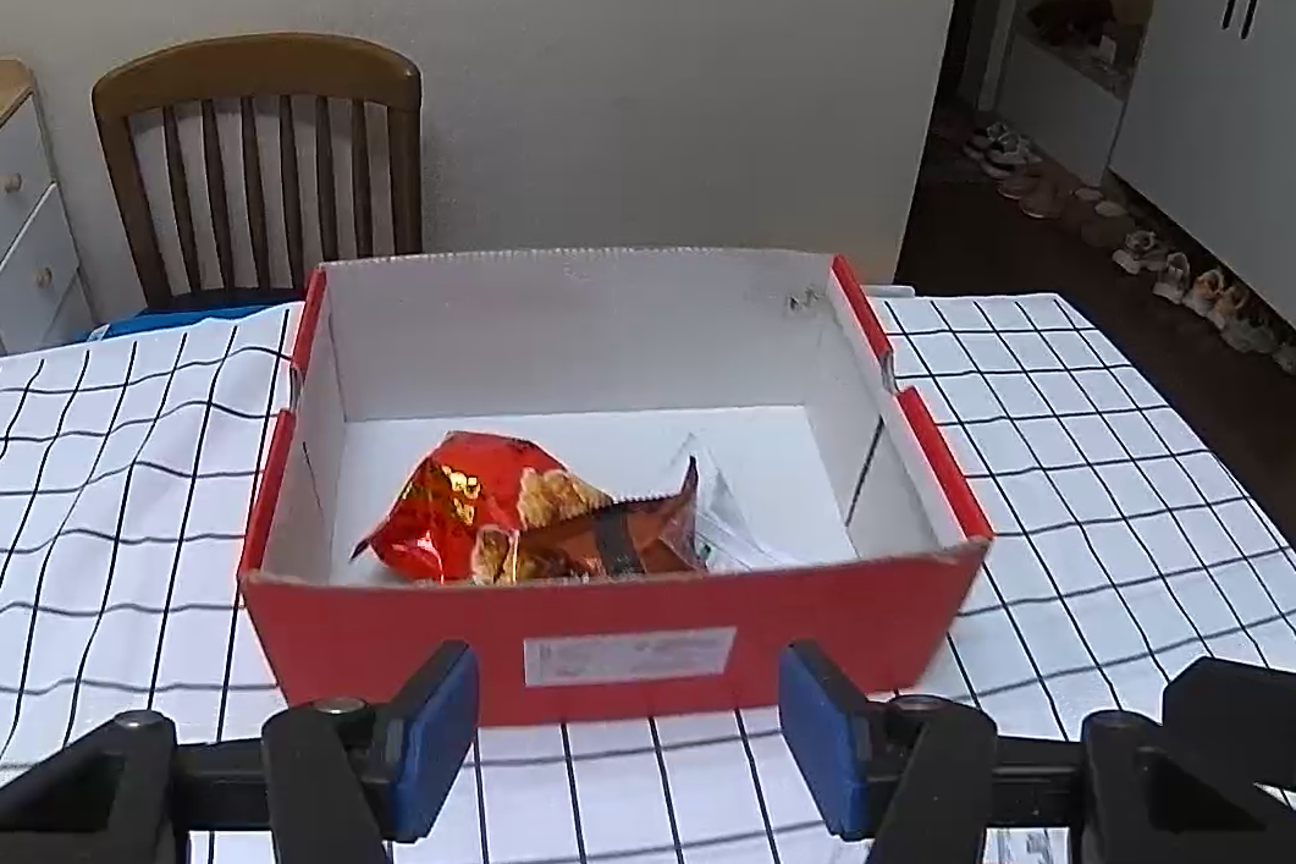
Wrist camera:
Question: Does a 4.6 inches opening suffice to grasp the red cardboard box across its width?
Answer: no

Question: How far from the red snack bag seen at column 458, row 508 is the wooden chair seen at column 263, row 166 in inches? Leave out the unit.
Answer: 35.5

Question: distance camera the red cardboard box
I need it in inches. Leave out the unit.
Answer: 13.2

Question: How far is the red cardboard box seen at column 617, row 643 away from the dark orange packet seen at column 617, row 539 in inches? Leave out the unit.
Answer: 1.9

